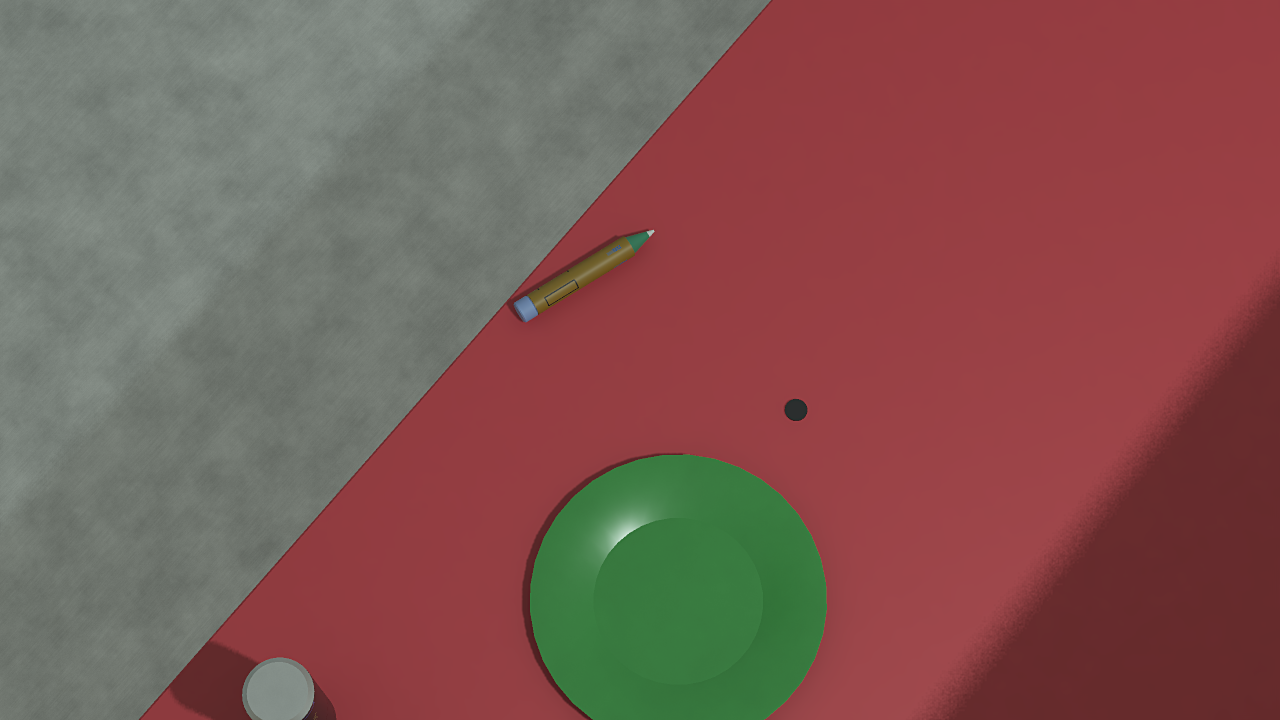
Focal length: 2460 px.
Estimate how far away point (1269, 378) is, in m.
2.005
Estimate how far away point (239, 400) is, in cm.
271.2
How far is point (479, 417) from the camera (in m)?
2.003
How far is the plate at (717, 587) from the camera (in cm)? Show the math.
Real span ≈ 23.3 cm
Edge pixels: (530, 587), (825, 587)
Span in the image = 825 - 530 = 295 px
Distance = focal length × real span / span in the image = 2460 × 23.3 / 295 = 194.3 cm
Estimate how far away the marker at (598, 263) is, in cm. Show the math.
Real span ≈ 13.2 cm
Edge pixels: (518, 313), (653, 230)
Span in the image = √((653 - 518)² + (313 - 230)²) = 158 px
Distance = focal length × real span / span in the image = 2460 × 13.2 / 158 = 205.5 cm
